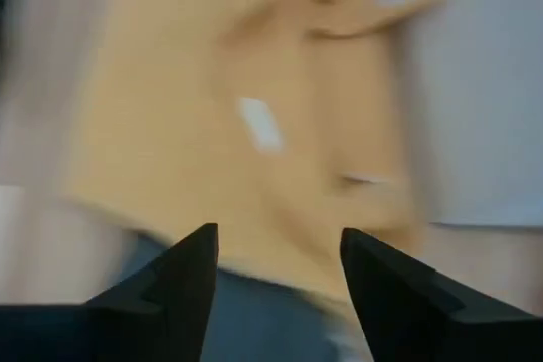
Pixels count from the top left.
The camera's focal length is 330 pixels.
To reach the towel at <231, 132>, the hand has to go left.
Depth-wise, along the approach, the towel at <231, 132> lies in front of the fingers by 216 millimetres.
